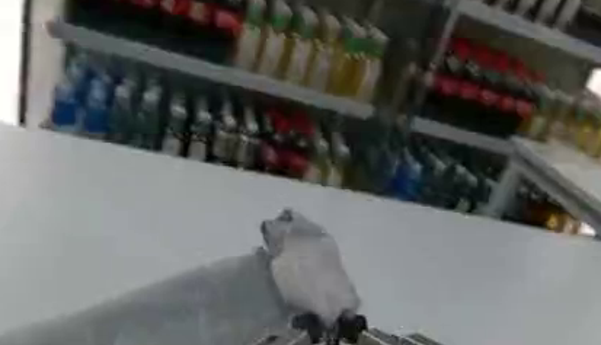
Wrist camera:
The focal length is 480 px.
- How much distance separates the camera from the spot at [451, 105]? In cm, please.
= 151.7
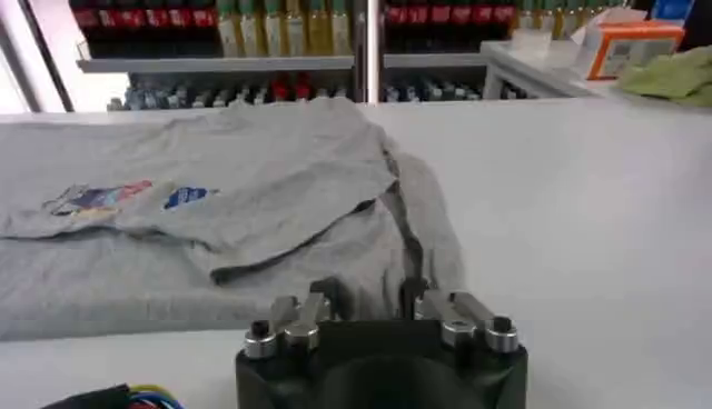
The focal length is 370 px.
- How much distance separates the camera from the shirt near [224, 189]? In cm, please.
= 32.4
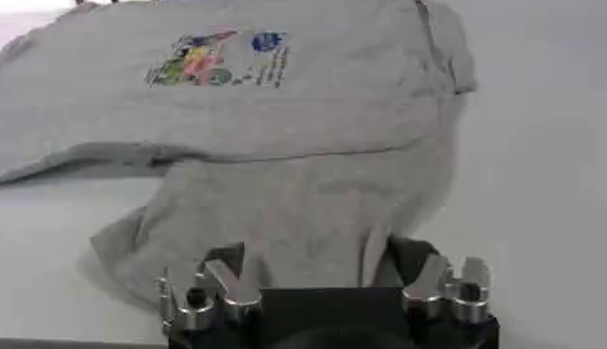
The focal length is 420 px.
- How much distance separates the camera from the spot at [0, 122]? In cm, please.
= 40.7
